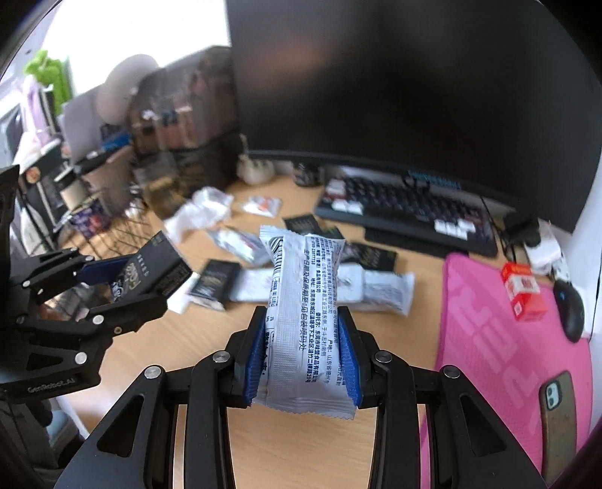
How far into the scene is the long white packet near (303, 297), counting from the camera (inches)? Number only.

4

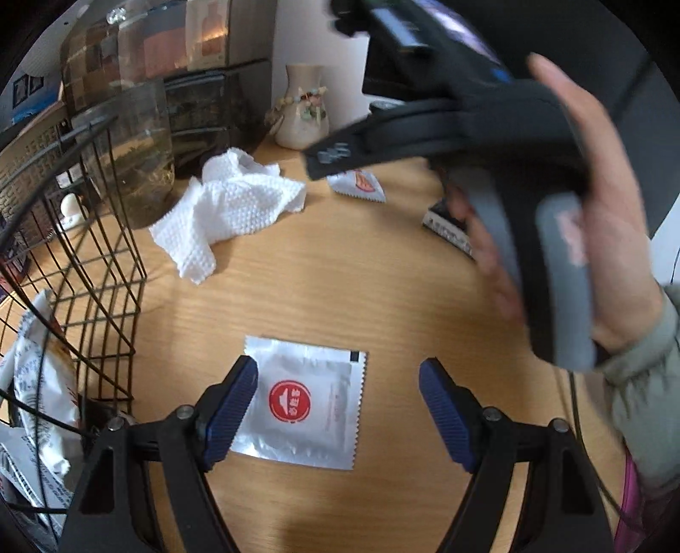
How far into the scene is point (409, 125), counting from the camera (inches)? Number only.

3

